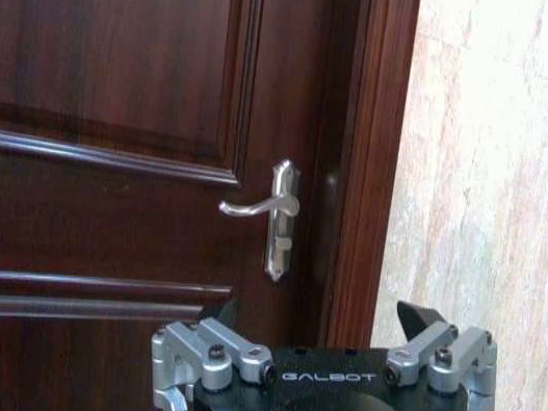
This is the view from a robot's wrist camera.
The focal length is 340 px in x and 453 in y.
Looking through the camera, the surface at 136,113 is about 18.8 in away.
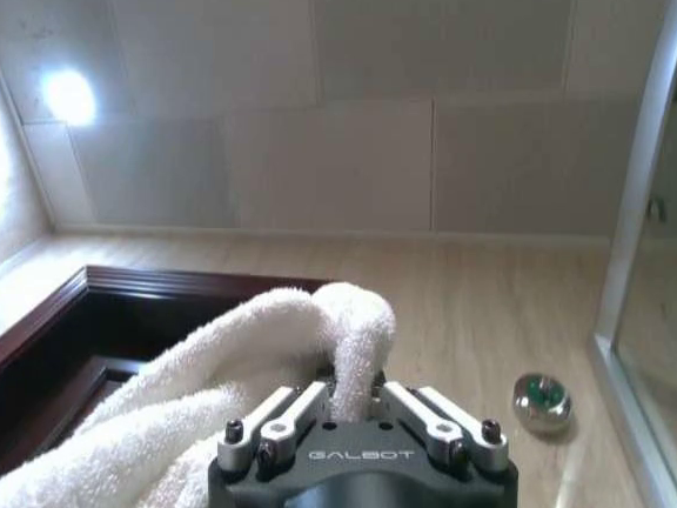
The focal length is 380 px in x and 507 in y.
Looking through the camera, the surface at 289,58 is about 39.7 in away.
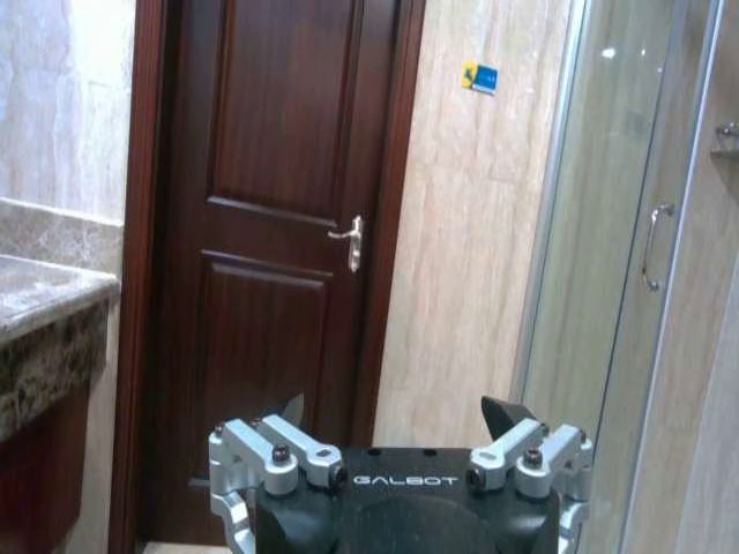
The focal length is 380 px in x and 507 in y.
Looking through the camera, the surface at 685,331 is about 57.6 in away.
